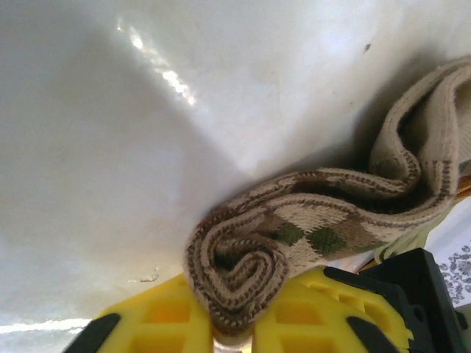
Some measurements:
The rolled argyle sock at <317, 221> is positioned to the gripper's right.
